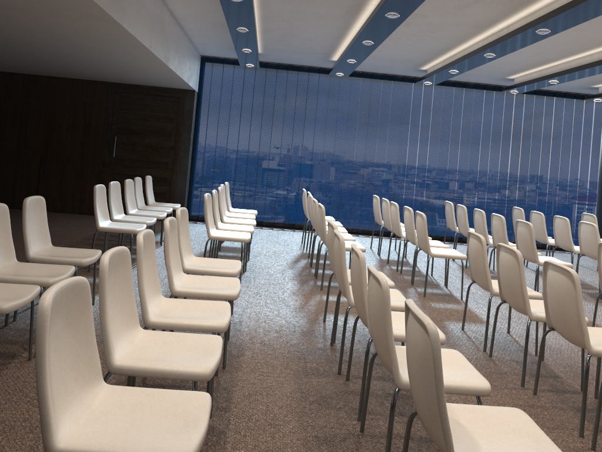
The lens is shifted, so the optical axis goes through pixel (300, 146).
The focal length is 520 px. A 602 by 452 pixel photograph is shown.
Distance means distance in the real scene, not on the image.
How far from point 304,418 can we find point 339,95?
761 centimetres

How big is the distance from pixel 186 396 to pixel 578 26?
19.1 feet

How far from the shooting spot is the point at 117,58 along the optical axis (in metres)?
6.71

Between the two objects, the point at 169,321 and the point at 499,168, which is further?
the point at 499,168

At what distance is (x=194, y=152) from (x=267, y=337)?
6.23 m

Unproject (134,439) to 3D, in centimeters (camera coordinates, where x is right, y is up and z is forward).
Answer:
(-52, -92, 162)

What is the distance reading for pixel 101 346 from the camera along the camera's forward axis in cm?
349

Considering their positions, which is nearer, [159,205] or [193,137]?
[159,205]

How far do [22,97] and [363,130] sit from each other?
632 cm

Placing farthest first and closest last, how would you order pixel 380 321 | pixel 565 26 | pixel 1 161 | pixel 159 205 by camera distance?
pixel 1 161 > pixel 159 205 > pixel 565 26 > pixel 380 321

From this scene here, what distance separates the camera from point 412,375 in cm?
181

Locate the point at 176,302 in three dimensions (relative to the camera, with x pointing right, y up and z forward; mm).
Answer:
(-740, -927, 3068)

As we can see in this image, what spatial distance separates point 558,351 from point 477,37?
399 cm

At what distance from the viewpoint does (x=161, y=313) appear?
9.41 feet

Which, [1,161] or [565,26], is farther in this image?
[1,161]

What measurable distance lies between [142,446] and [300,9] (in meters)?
5.27

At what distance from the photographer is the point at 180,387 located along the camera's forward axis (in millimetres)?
2991

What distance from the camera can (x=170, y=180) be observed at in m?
9.53

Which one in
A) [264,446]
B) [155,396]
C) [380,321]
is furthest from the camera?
[264,446]

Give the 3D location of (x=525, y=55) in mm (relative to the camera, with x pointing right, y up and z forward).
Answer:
(3248, 1318, 7443)

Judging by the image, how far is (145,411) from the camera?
1.81 m

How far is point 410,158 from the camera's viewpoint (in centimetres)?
1002

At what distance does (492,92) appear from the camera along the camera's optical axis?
33.4 feet
